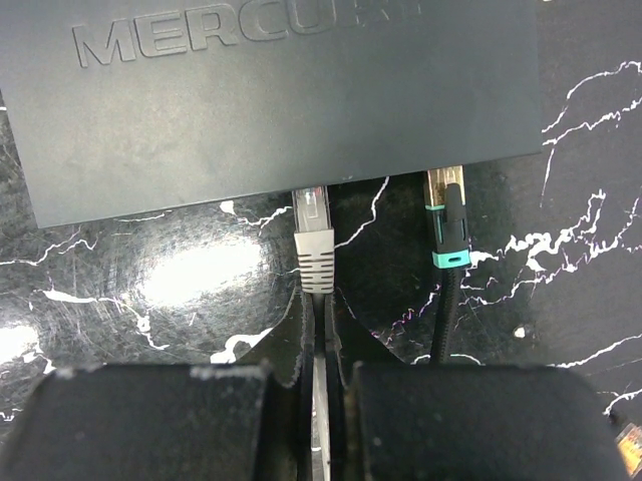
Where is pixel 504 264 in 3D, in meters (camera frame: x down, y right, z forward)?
(0.008, 0.070, 0.153)

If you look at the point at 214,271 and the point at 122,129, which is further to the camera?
the point at 214,271

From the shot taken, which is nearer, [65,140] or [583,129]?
[65,140]

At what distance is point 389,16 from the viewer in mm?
112

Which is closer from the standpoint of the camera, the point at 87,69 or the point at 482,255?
the point at 87,69

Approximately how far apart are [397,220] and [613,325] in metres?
0.100

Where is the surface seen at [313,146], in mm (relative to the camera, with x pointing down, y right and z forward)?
(-29, -3, 118)

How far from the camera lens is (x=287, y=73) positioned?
114mm

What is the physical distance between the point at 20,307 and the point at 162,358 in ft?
0.188

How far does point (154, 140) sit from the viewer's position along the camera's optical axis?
11.5 centimetres

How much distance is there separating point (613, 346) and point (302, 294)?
0.431 feet

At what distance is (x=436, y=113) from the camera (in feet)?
0.385

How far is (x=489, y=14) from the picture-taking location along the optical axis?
0.113 metres

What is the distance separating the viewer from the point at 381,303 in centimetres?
15.4

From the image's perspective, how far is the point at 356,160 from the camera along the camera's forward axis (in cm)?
11.9

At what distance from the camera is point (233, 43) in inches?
4.38

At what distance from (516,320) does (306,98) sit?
118 millimetres

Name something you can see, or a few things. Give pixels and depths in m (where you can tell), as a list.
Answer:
- switch [281,100]: 0.115 m
- teal band [451,260]
- grey plug [314,241]: 0.131 m
